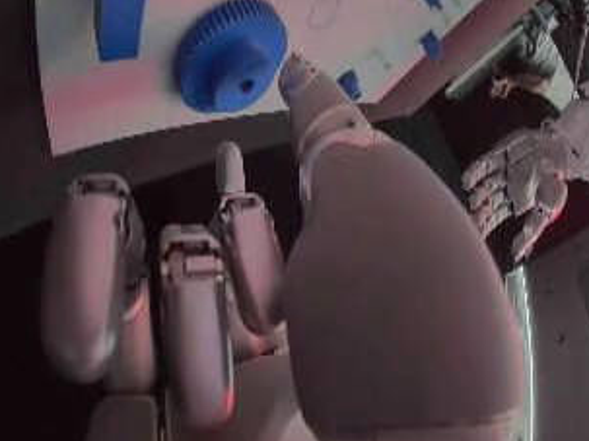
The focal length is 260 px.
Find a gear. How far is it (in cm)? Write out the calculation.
Position in the image: (234, 55)
Endpoints: (184, 102), (274, 11)
Span in the image = sqrt((274 - 184)**2 + (102 - 11)**2) = 128 px
Real span ~ 5.7 cm
Depth = focal length * real span / span in the image = 260 * 5.7 / 128 = 11.6 cm
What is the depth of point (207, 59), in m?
0.109
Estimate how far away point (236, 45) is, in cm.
11.0
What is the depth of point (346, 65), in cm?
23.2
